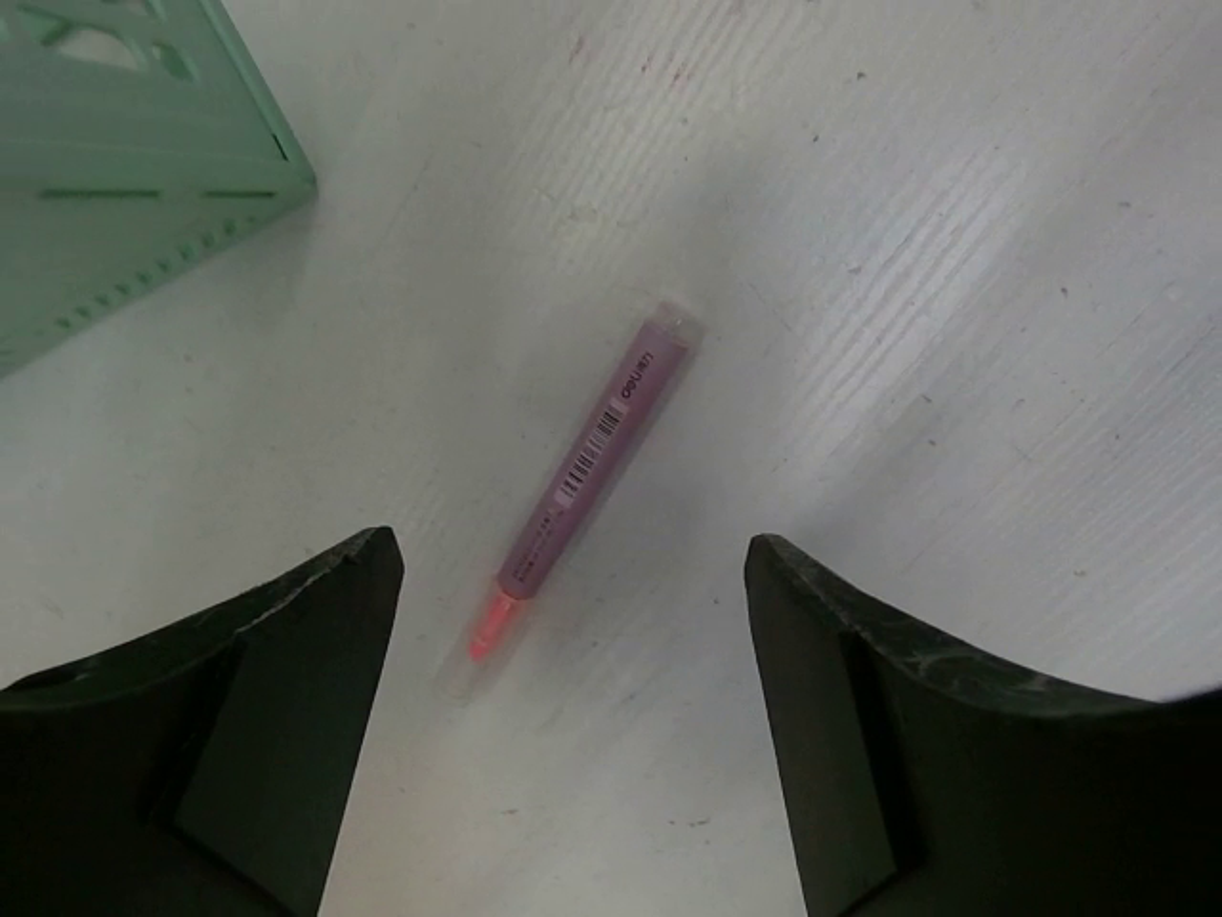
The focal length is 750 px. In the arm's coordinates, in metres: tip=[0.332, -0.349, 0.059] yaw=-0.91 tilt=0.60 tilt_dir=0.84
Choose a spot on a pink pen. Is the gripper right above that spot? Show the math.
Pink pen: pixel (655, 354)
Spot straight below the gripper: (593, 493)
Error right in the image ~ 0.014 m
Error up in the image ~ 0.035 m
Image right, in the arm's axes = (cos(yaw), sin(yaw)) = (cos(-0.91), sin(-0.91)) = (0.614, -0.790)
Image up, in the arm's axes = (-sin(yaw), cos(yaw)) = (0.790, 0.614)
Move = error right * image right + error up * image up = 0.014 * (0.614, -0.790) + 0.035 * (0.790, 0.614) = (0.036, 0.010) m
Goal = tip + move = (0.332, -0.349) + (0.036, 0.010) = (0.368, -0.339) m
Distance to move = sqrt(0.036**2 + 0.010**2) = 0.037 m
Lined up (within 0.02 m)? 0.037 >= 0.02, so no
